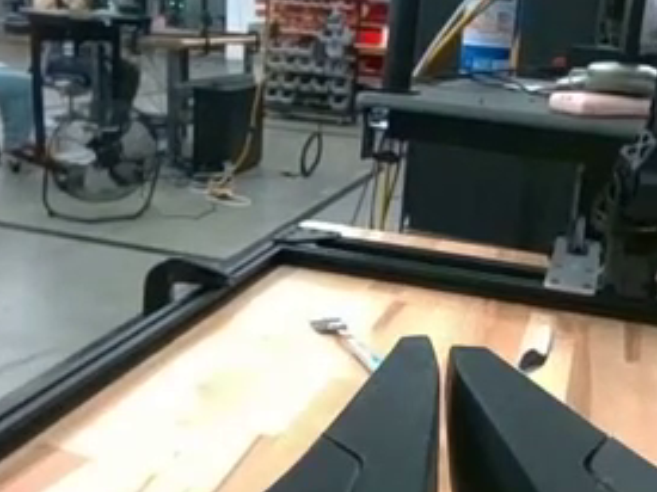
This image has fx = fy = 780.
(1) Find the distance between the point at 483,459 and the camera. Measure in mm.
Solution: 81
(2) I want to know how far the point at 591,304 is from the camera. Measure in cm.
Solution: 71.6
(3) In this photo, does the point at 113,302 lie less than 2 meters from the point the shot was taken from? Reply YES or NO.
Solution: NO
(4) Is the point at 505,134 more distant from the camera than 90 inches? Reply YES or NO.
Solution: NO
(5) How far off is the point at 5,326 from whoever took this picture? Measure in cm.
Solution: 240.0
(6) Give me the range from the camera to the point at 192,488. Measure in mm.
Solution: 459
